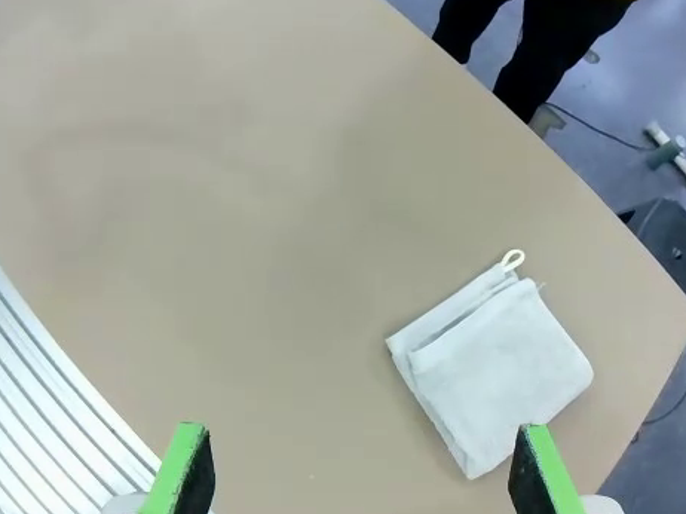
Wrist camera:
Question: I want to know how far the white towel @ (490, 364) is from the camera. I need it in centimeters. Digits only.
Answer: 54.6

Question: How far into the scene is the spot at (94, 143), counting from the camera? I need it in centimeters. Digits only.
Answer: 57.8

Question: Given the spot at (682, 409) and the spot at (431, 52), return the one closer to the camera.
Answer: spot at (431, 52)

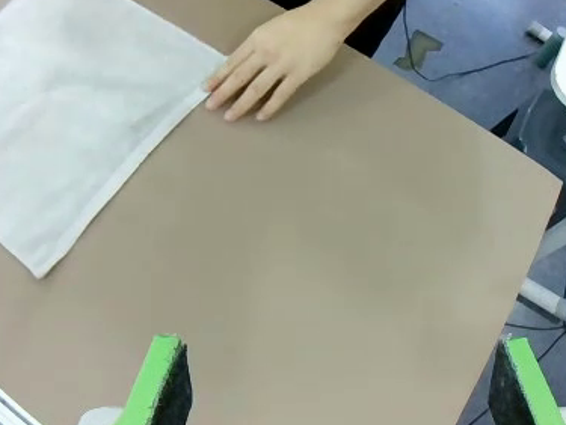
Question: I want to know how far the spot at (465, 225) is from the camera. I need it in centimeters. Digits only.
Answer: 63.0

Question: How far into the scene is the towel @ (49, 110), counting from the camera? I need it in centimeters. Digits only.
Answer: 64.0

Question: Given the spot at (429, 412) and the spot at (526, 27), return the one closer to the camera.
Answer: spot at (429, 412)

